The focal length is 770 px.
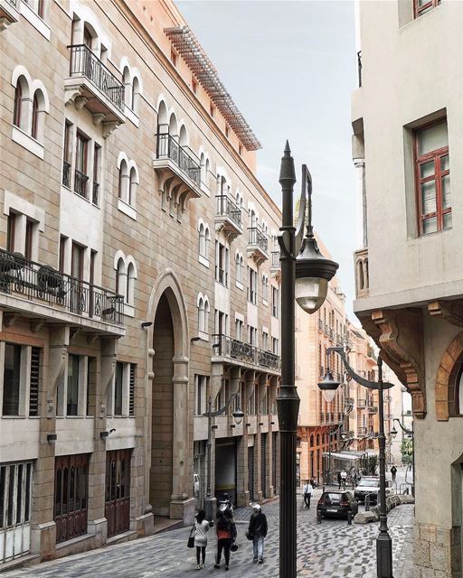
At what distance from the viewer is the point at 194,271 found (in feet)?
112

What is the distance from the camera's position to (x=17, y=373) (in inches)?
758

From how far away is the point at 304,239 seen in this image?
7398 millimetres

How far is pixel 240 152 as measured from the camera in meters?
46.2

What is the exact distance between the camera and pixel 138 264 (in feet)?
89.5

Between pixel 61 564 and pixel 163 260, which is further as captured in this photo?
pixel 163 260

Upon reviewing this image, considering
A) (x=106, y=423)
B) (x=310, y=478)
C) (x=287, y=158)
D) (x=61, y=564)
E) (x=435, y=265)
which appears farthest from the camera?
(x=310, y=478)

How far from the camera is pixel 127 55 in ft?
88.2

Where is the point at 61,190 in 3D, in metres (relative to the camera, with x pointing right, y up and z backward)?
(-4.78, 2.78, -21.50)

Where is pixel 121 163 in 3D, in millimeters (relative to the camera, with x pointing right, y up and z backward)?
(-3772, 4300, -26328)

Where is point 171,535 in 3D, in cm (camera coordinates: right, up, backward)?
(-210, -862, -2683)

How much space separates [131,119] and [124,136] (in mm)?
1023

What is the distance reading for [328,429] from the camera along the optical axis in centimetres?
6969

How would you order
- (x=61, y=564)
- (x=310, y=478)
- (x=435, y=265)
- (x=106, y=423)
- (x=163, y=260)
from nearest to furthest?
(x=435, y=265) < (x=61, y=564) < (x=106, y=423) < (x=163, y=260) < (x=310, y=478)

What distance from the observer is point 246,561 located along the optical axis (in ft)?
66.6

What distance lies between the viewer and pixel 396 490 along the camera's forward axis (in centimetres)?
5184

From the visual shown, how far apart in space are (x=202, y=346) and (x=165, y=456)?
5594 mm

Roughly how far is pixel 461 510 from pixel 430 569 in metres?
1.12

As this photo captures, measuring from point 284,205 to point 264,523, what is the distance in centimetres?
1451

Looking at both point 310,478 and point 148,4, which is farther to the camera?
point 310,478

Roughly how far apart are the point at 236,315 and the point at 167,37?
15123 mm

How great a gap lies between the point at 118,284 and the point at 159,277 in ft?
12.6

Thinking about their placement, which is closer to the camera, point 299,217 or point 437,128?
point 299,217
